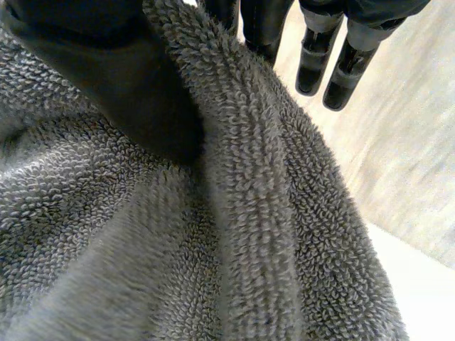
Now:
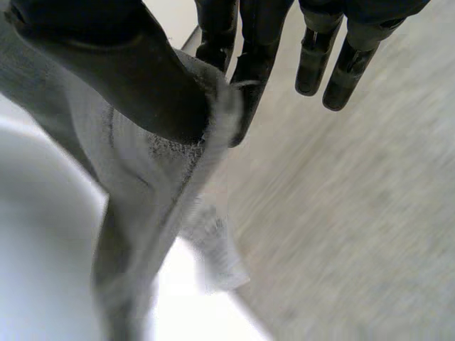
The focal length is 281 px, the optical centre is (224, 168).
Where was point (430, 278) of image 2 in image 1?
out of view
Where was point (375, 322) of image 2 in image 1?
out of view
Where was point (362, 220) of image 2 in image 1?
out of view
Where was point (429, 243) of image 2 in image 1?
out of view
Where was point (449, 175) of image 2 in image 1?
out of view
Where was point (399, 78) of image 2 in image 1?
out of view
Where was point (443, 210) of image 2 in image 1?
out of view
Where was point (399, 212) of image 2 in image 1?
out of view
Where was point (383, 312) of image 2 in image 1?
out of view
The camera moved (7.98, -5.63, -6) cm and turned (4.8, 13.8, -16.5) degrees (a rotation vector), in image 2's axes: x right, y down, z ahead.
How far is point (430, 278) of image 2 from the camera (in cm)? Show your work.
Match in image 1: out of view, so can't triangulate
Depth ≈ 51.6 cm
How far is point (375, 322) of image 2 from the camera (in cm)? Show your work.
Match in image 1: out of view, so can't triangulate
Depth ≈ 54.0 cm
